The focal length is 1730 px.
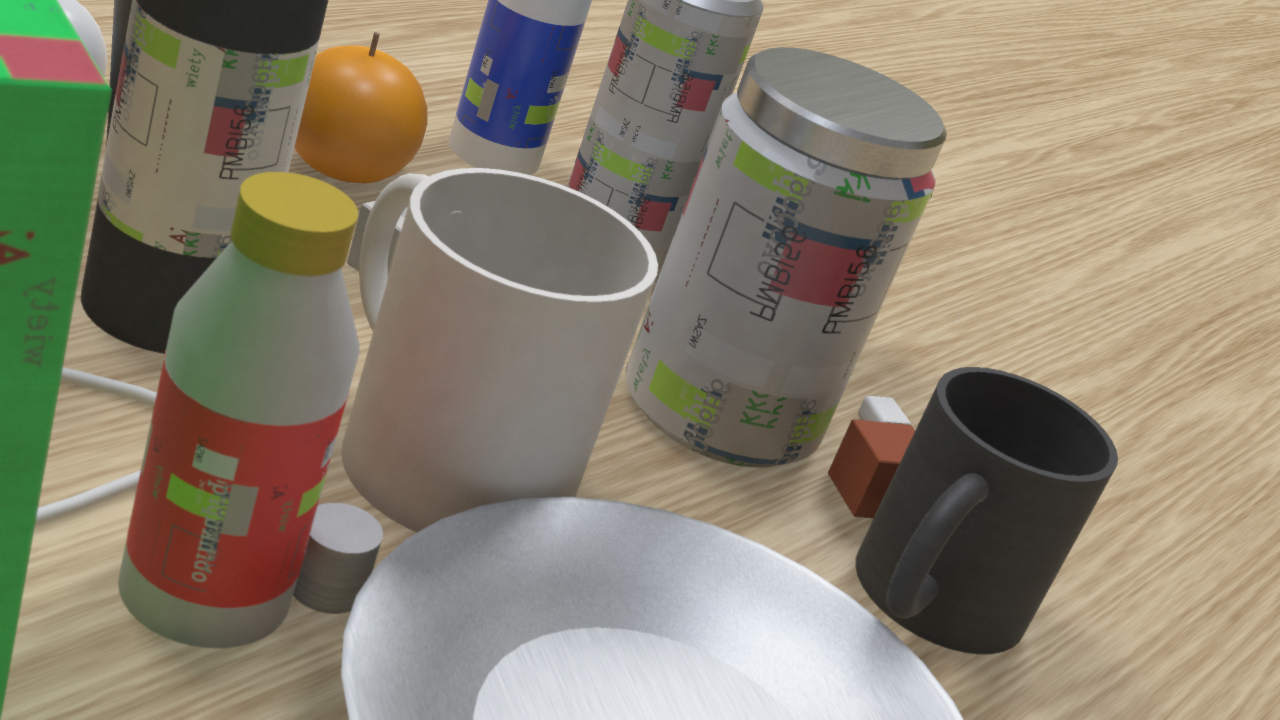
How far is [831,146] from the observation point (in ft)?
1.907

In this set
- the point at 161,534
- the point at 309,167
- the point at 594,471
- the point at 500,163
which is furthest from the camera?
the point at 500,163

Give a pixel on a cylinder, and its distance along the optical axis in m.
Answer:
(338, 558), 0.498 m

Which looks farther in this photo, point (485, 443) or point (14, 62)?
point (485, 443)

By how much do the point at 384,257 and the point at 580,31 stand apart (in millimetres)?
217

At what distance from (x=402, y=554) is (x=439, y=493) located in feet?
0.141

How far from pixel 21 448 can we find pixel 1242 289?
2.593ft

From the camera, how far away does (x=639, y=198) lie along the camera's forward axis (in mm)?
714

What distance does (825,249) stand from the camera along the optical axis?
0.596m

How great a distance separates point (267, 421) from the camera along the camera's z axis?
44.3cm

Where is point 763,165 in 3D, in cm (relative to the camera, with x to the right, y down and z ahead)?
(4.2, -6.6, 59.0)

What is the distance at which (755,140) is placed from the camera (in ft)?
1.947

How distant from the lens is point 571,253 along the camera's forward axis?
584 millimetres

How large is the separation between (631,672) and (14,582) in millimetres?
212

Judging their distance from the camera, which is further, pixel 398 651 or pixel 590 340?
pixel 590 340

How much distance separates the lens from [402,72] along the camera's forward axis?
72.7 centimetres

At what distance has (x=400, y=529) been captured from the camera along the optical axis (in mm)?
552

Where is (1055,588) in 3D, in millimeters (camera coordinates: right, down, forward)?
(155, 85, 646)
